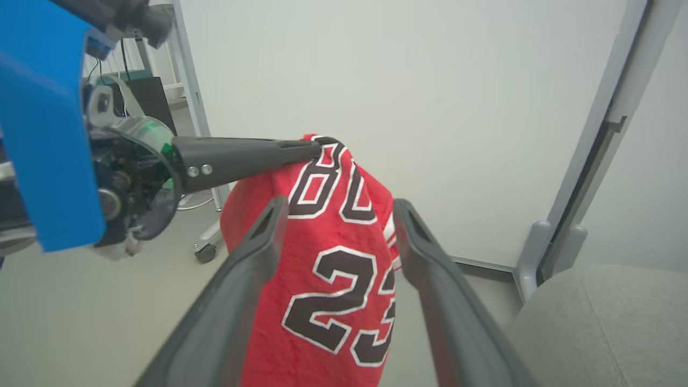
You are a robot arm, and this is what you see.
Input: Which one is less deep in the scene, pixel (155, 102) or pixel (614, 298)?
Output: That would be pixel (614, 298).
Input: Could you estimate how far pixel (517, 219) is from the camera in centimetres?
Output: That's 64.3 centimetres.
Input: What's the distance from my viewpoint to pixel (507, 165) in centimetres?
Output: 59.0 centimetres, roughly.
Input: Find the real distance, not the image one, between pixel (155, 102) and pixel (266, 25). In centimetres, please.
Output: About 160.2 centimetres.
Input: distance camera pixel (345, 28)
In centimetres, please.
Output: Around 56.2 centimetres.
Input: how far between pixel (612, 169) and pixel (345, 28)
In centimetres, please.
Output: About 64.1 centimetres.
